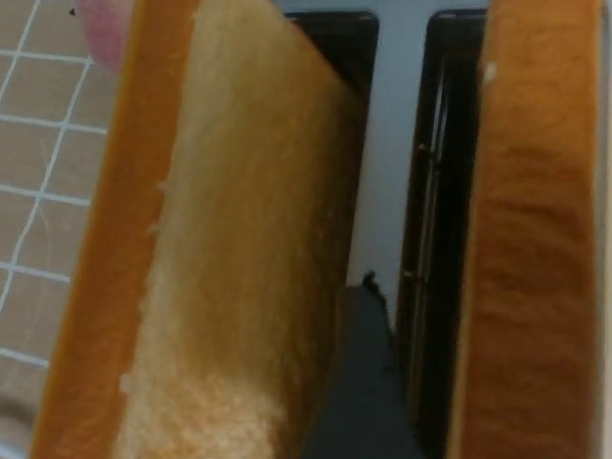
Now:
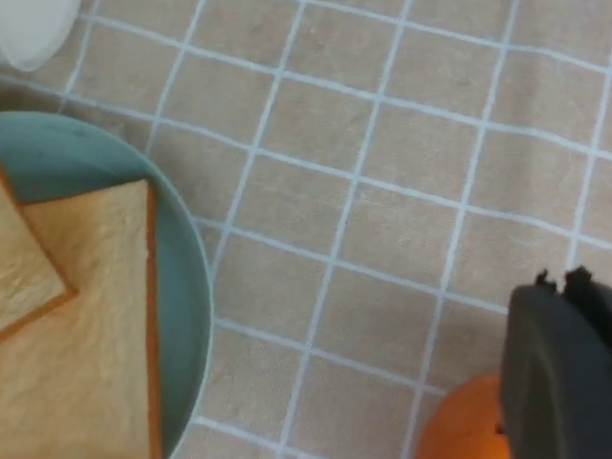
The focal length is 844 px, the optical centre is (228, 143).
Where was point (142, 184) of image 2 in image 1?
out of view
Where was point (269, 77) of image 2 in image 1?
out of view
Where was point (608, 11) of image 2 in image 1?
out of view
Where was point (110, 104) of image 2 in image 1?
out of view
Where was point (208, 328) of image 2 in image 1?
out of view
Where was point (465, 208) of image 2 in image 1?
out of view
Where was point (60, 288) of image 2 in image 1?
out of view
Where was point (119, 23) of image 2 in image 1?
out of view
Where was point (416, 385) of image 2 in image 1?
out of view
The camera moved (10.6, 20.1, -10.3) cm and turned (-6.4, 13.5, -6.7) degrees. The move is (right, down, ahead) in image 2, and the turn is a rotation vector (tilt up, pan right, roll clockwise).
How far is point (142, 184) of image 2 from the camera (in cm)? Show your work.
In image 1: out of view, so can't triangulate
Depth ≈ 36.7 cm
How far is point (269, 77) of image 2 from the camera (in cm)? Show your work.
In image 1: out of view, so can't triangulate
Depth ≈ 40.3 cm
